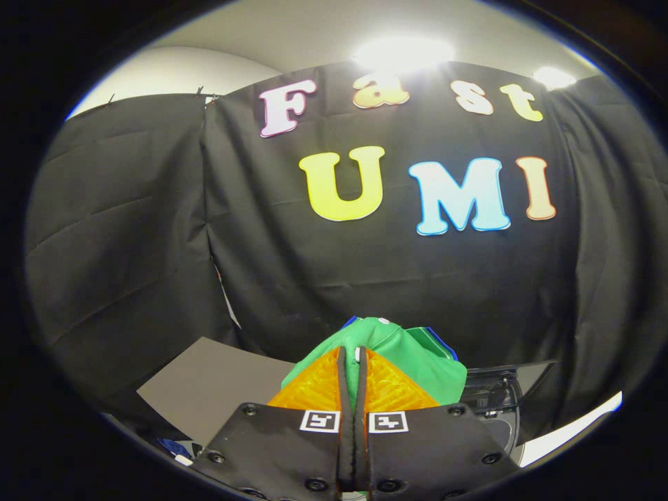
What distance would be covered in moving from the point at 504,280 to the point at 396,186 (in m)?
0.601

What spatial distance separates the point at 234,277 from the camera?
0.937 m

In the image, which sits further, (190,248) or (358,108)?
(190,248)

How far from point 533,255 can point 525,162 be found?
443 mm

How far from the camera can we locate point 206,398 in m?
0.295

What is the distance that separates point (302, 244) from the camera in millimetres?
884

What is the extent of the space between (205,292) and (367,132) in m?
0.996

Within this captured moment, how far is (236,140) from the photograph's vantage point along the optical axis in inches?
32.54

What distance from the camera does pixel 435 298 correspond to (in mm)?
791

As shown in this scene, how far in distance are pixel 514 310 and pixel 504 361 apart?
0.354m

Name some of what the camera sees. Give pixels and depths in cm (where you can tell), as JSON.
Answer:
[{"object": "booth wall", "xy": [395, 277], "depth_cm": 82.1}, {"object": "bunched green cloth garment", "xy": [409, 355]}, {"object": "draped black cloth wall", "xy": [137, 229]}, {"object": "flat grey panel", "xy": [213, 390], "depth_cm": 32.3}]

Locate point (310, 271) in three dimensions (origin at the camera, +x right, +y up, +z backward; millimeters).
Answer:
(-94, -96, -899)

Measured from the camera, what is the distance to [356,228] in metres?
0.829

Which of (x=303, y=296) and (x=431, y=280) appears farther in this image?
(x=303, y=296)

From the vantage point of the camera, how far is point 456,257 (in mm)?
747

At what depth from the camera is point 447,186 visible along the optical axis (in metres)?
0.713

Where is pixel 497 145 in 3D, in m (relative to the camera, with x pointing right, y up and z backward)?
(0.615, 0.489, -0.625)
